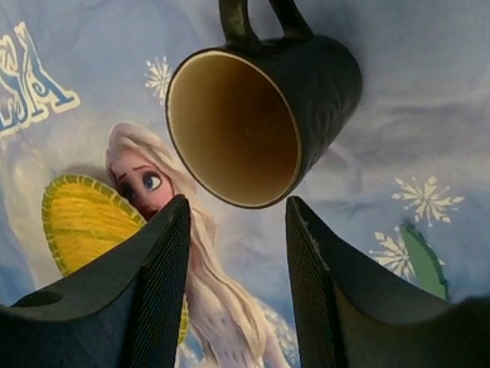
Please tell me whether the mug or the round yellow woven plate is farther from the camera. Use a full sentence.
Of the mug and the round yellow woven plate, the more remote from the camera is the round yellow woven plate.

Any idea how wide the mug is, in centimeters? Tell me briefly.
The mug is roughly 6 cm across.

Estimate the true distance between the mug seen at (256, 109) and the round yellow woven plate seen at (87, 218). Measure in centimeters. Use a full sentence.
The actual distance between the mug seen at (256, 109) and the round yellow woven plate seen at (87, 218) is close to 25 cm.

